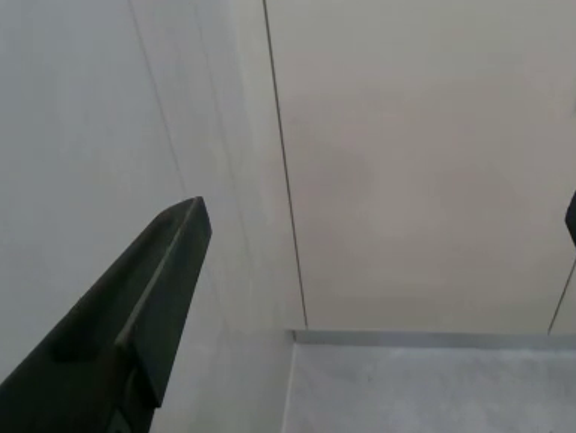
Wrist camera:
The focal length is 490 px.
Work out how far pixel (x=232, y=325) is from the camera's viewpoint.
50.4 centimetres
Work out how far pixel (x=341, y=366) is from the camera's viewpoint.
87.8 centimetres
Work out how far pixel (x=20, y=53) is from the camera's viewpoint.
21.0 centimetres
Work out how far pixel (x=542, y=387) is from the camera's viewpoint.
78.9 centimetres
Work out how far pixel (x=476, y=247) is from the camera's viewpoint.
63.5 centimetres
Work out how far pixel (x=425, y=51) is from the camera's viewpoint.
47.8 centimetres
